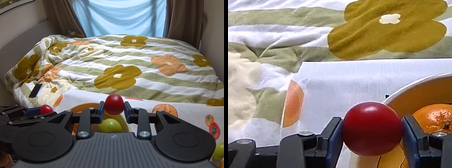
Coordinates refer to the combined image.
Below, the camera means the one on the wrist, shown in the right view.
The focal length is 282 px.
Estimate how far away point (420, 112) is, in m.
0.22
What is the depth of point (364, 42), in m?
0.61
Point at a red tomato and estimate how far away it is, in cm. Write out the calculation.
Pixel: (373, 128)
Edge pixels: (372, 102), (372, 156)
Size in the image = 156 - 102 = 54 px
Physical size ~ 2.8 cm
Distance = focal length * physical size / size in the image = 282 * 2.8 / 54 = 14.6 cm
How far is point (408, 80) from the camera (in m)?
0.31
